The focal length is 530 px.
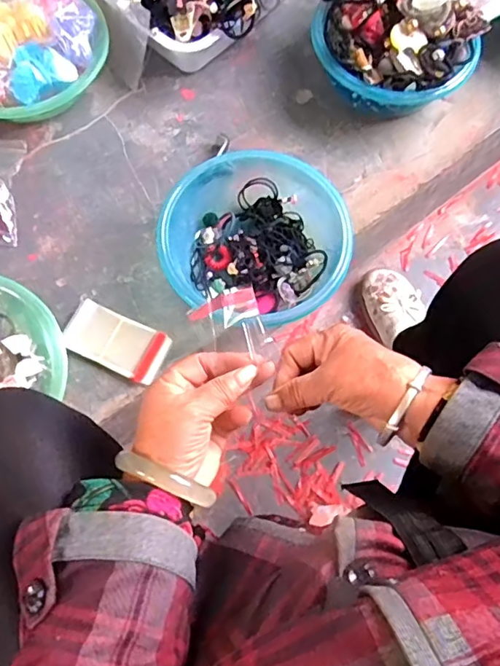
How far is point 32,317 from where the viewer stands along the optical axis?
60.5 cm

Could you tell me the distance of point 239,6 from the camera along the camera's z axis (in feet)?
2.33

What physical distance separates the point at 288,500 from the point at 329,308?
1.025 feet

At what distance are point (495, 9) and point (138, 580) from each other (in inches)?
32.41

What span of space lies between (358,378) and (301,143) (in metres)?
0.50

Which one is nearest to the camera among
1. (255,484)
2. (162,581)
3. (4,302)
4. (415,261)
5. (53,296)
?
(162,581)

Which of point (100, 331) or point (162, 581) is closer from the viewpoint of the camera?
point (162, 581)

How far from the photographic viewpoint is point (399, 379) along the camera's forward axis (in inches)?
14.24

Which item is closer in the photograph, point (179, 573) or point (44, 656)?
point (44, 656)

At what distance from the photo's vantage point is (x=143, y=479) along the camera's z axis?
355 mm

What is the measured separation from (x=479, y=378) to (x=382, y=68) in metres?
0.53

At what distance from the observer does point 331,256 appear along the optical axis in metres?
0.67

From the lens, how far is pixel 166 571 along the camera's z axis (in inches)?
13.13

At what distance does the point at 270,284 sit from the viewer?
2.183 feet

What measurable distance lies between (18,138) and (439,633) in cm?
76.5

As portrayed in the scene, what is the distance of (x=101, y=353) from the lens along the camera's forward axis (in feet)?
2.13

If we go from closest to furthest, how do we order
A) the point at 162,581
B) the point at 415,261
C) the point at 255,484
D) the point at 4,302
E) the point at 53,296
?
the point at 162,581, the point at 4,302, the point at 53,296, the point at 255,484, the point at 415,261

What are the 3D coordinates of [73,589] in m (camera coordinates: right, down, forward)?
(-0.105, 0.153, 0.318)

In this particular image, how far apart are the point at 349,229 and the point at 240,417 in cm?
33.0

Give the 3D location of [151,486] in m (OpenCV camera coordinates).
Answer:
(-0.065, 0.101, 0.352)

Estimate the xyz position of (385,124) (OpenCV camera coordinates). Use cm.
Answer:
(19.8, -30.4, 78.1)

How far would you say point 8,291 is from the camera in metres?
0.60

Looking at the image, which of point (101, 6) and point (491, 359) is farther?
point (101, 6)
